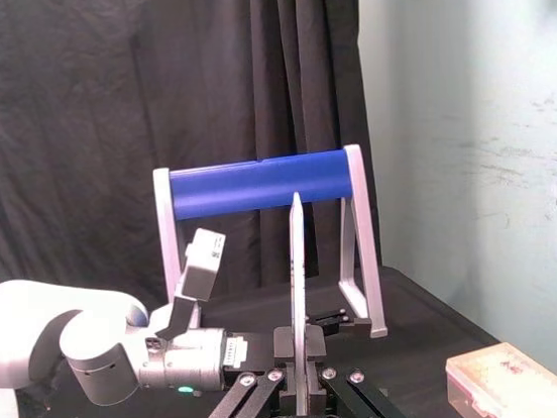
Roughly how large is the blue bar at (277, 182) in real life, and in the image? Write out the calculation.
Actual size ~ 25.5 cm
Edge pixels: (173, 196), (348, 173)
Size in pixels = sqrt((348 - 173)**2 + (196 - 173)**2) = 177 px
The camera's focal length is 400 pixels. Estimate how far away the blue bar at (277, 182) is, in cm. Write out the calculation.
Depth = focal length * actual size / size in pixels = 400 * 25.5 / 177 = 57.6 cm
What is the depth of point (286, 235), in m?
1.122
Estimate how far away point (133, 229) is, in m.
1.332
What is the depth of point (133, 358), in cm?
36.6
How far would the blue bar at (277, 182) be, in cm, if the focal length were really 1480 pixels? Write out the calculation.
Depth = focal length * actual size / size in pixels = 1480 * 25.5 / 177 = 213.2 cm
